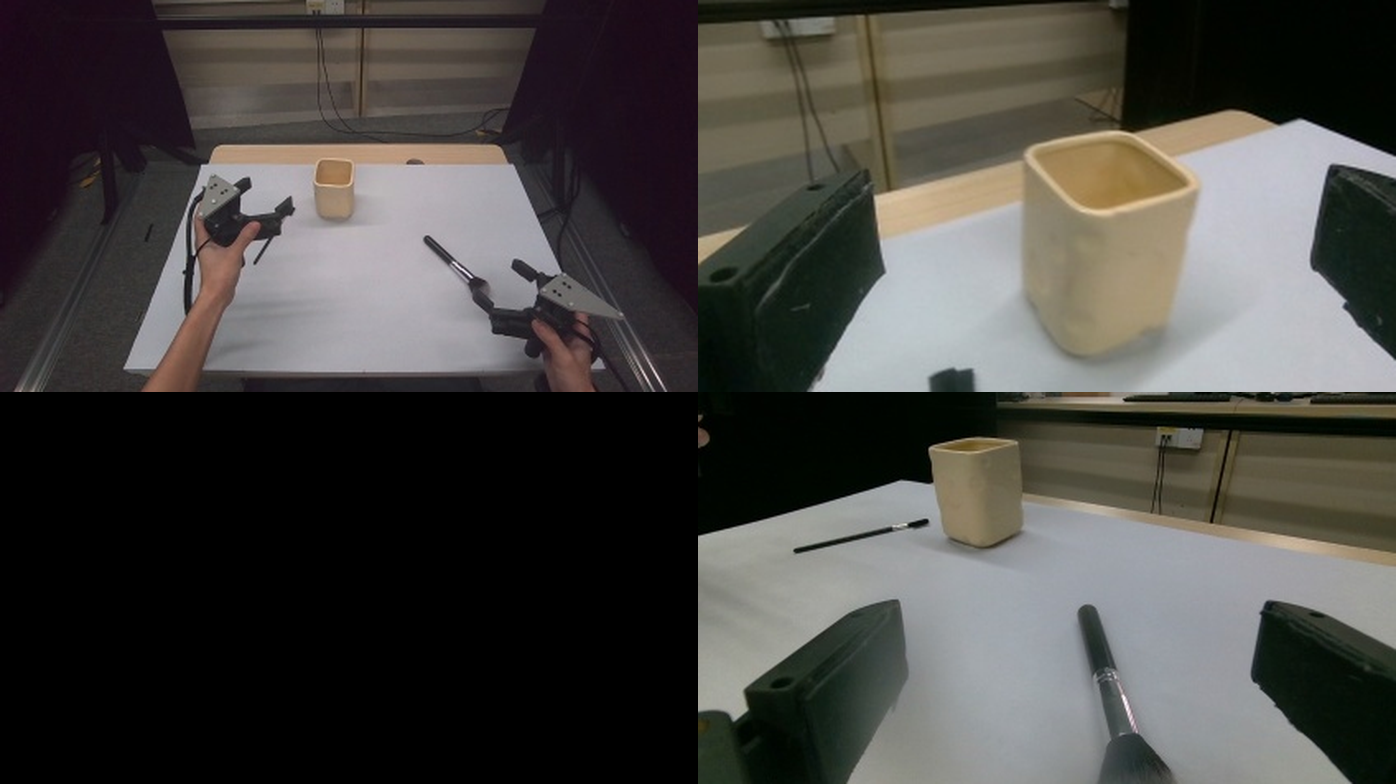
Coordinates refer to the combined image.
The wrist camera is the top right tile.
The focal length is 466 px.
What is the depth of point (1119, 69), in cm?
197.1
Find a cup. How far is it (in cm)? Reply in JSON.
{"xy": [1110, 241], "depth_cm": 23.1}
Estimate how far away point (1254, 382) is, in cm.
26.8
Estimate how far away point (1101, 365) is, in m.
0.275
